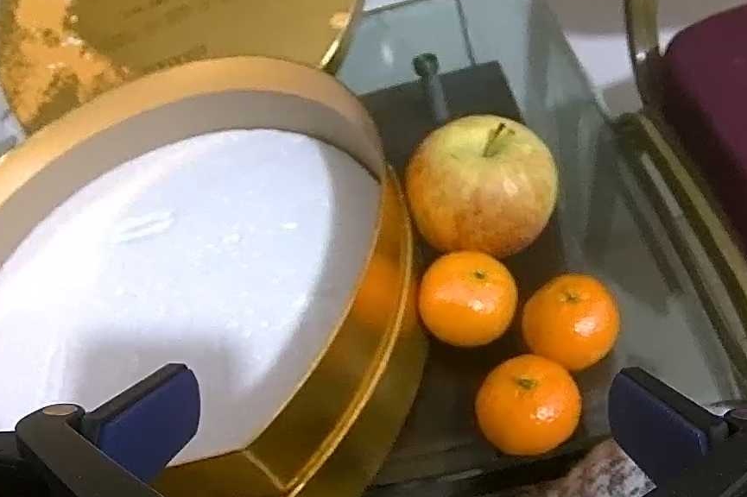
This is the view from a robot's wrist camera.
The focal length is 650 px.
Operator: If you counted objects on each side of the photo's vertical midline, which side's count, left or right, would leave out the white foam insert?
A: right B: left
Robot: A
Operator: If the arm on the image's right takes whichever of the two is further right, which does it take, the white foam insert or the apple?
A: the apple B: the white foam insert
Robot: A
